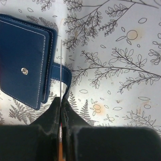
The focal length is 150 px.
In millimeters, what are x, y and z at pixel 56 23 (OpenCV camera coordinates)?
(-25, -61, 151)

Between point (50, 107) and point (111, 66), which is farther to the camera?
point (111, 66)

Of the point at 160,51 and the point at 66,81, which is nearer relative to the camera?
the point at 160,51

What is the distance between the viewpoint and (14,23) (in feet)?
0.470

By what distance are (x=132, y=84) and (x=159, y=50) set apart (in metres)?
0.042

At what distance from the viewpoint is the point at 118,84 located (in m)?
0.166

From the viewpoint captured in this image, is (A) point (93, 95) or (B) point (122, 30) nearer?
(B) point (122, 30)

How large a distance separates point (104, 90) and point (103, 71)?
2.4 cm

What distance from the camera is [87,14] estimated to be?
140 mm

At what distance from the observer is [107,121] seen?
0.196m

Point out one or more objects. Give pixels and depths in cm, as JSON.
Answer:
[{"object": "thin pale credit card", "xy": [61, 60], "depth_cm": 16.7}]

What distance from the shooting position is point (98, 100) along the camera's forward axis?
0.183 metres

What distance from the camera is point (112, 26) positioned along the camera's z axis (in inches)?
5.51

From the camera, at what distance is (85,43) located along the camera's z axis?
154 mm

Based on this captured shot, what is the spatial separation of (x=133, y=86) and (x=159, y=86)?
0.078ft

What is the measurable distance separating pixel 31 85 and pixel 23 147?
15.2cm

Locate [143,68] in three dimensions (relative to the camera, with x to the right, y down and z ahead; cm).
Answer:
(6.2, -1.2, 15.2)

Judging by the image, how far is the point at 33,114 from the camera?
0.756ft
